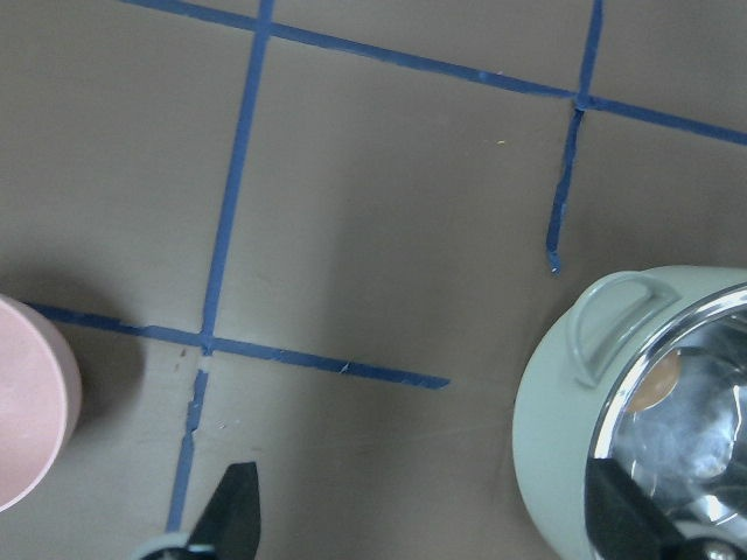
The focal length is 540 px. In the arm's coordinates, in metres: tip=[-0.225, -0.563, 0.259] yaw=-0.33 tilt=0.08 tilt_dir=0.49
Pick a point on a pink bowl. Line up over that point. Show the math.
Pink bowl: at (40, 378)
Where the gripper would land: (374, 339)
Error right in the image ≈ -0.245 m
Error up in the image ≈ -0.020 m
Image right, in the arm's axes = (cos(yaw), sin(yaw)) = (cos(-0.33), sin(-0.33)) = (0.946, -0.324)
Image up, in the arm's axes = (-sin(yaw), cos(yaw)) = (0.324, 0.946)
Move = error right · image right + error up · image up = -0.245 · (0.946, -0.324) + (-0.020) · (0.324, 0.946) = (-0.238, 0.060) m
Target = tip + move = (-0.225, -0.563) + (-0.238, 0.060) = (-0.463, -0.503) m
Length of the move = √((-0.238)² + 0.060²) = 0.245 m
Lined up before moving (within 0.02 m)? 0.245 ≥ 0.02, so no
